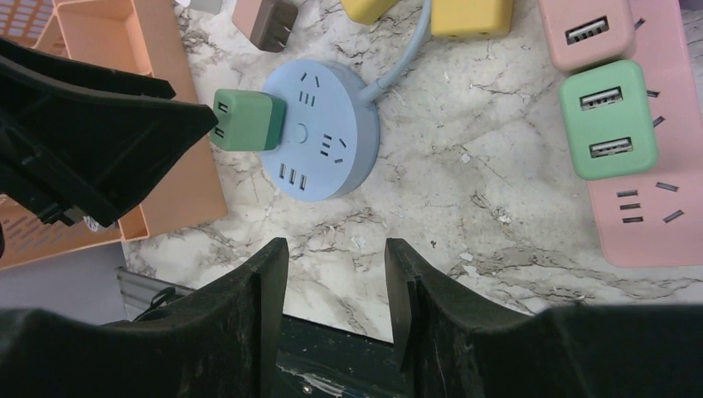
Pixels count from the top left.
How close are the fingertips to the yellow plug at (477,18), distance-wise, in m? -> 0.141 metres
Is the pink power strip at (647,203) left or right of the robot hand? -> Right
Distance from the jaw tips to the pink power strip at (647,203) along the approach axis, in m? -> 0.019 metres
